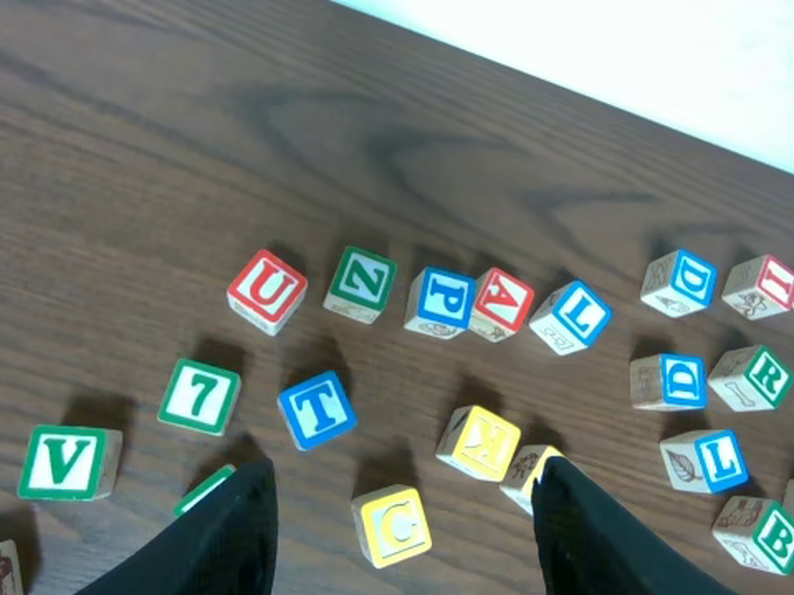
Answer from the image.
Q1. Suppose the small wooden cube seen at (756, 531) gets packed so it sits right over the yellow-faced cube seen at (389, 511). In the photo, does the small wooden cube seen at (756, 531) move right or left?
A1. left

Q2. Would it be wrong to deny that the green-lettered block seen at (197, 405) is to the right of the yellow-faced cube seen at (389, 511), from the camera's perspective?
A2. no

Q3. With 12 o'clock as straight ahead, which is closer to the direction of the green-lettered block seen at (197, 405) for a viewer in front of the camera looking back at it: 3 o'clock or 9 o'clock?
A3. 3 o'clock

